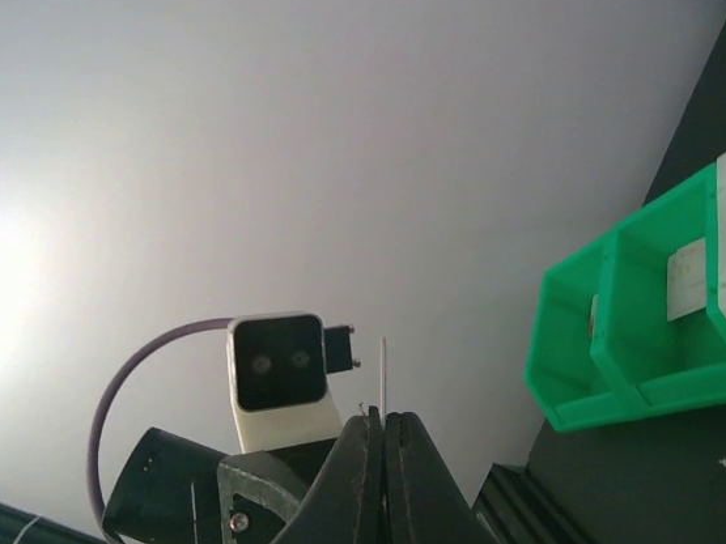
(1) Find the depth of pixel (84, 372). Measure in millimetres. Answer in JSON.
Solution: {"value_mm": 642}
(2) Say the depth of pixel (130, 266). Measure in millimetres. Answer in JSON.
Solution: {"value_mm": 638}
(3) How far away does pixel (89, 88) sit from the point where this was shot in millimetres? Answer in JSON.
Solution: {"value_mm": 623}
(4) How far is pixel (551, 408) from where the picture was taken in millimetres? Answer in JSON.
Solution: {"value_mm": 536}
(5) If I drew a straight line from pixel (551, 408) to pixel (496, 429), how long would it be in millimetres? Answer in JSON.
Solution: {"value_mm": 162}
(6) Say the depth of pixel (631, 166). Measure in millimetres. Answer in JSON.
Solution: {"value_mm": 679}
